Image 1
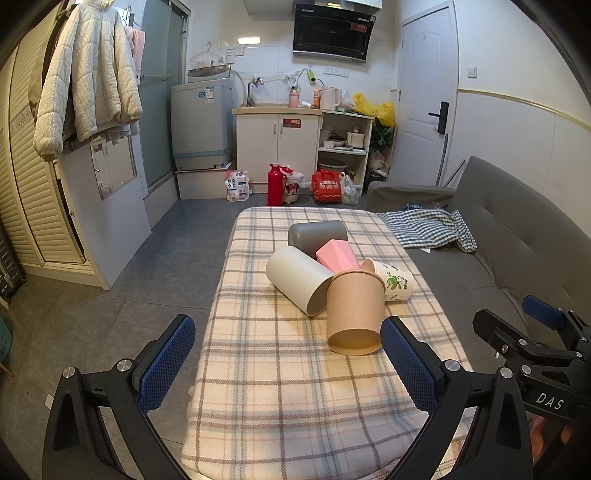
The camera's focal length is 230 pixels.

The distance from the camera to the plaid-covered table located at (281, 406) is 21.9 cm.
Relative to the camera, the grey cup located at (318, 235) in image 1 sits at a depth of 41.6 cm.
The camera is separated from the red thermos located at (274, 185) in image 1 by 168.7 cm.
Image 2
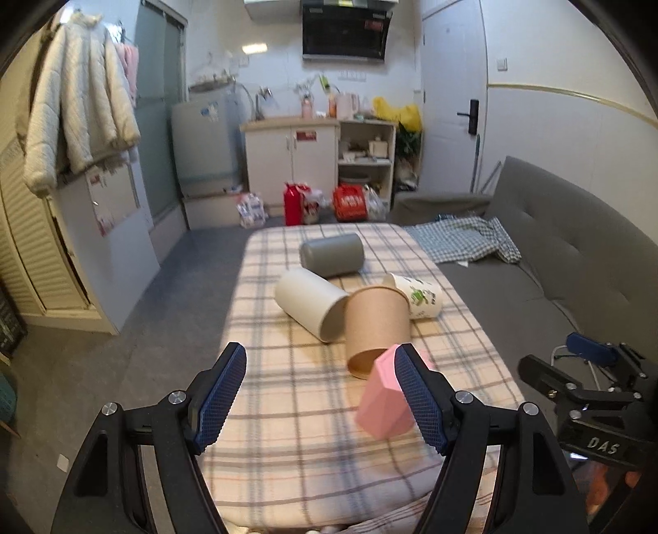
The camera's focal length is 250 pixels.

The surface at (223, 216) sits 189.6 cm from the camera.
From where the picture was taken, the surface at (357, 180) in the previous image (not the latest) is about 210.9 cm away.
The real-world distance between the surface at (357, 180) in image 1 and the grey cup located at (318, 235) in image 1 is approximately 193.6 cm.
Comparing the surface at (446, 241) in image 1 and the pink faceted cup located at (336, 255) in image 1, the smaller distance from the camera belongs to the pink faceted cup located at (336, 255) in image 1.
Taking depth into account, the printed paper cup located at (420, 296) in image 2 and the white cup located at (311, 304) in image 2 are 15.2 cm apart.
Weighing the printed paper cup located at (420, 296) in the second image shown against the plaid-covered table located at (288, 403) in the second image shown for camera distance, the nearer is the plaid-covered table.
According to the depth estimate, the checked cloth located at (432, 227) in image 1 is 91.0 cm from the camera.
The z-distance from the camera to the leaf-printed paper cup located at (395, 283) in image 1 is 32.4 cm.
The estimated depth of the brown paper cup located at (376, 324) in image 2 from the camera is 26.4 cm.
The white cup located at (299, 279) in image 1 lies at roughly 31.1 cm from the camera.
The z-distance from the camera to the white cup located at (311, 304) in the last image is 31.5 cm.
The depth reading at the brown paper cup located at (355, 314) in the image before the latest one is 25.0 cm.
